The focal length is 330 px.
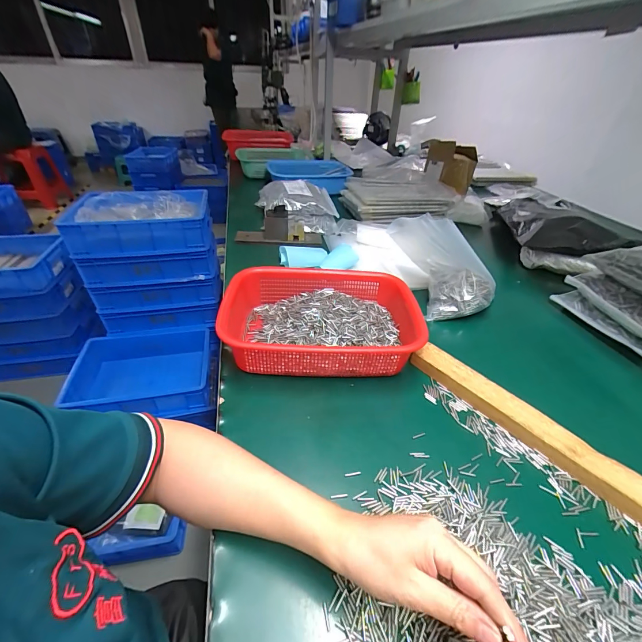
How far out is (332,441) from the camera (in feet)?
1.279

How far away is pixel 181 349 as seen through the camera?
122.6cm

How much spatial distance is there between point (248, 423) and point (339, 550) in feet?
0.660

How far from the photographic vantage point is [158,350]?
3.968 feet

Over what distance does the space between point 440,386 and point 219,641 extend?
1.178 feet

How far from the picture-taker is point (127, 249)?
989 mm

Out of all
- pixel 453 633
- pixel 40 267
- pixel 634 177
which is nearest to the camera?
pixel 453 633

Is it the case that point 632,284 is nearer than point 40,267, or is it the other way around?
point 632,284

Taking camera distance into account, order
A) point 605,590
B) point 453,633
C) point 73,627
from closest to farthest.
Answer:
point 73,627 < point 453,633 < point 605,590

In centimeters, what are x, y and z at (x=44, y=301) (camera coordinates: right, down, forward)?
(-101.9, -7.3, 120.1)

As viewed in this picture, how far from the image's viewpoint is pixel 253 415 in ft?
1.358

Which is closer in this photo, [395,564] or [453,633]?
[395,564]

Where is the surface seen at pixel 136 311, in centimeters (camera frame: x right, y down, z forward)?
(-63.8, -3.3, 112.9)

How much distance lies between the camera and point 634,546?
31.2 centimetres

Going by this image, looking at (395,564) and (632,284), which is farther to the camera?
(632,284)

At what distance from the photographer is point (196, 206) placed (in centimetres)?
117.2

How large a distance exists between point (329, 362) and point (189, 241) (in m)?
0.796

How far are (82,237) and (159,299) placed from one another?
27.9 centimetres

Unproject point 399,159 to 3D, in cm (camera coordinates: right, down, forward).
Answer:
(31.6, -65.3, 131.9)

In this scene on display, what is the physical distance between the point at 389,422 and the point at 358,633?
8.07 inches

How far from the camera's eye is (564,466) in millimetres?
367

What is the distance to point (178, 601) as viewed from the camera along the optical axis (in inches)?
15.46

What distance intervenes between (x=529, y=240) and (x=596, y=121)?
44.83 inches
